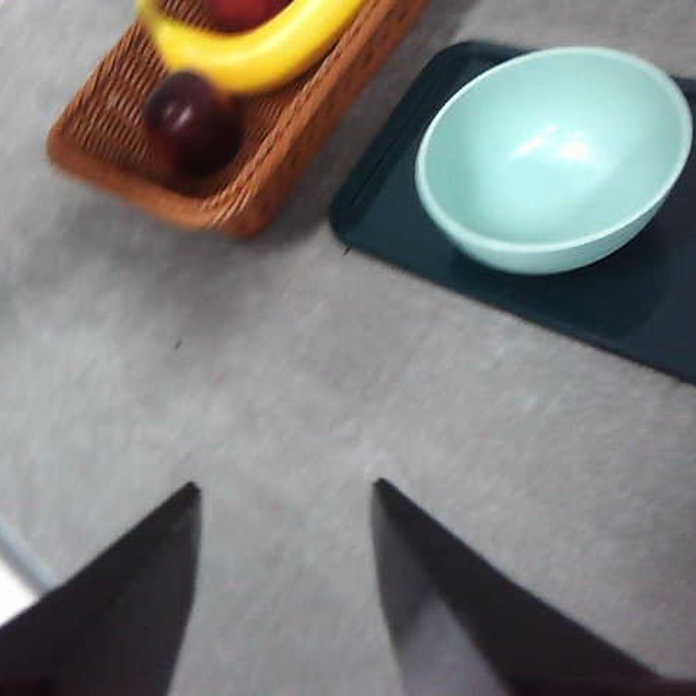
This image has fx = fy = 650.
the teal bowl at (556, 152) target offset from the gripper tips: right by 15 centimetres, up by 4 centimetres, forward by 27 centimetres
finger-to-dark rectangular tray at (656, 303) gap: 27 centimetres
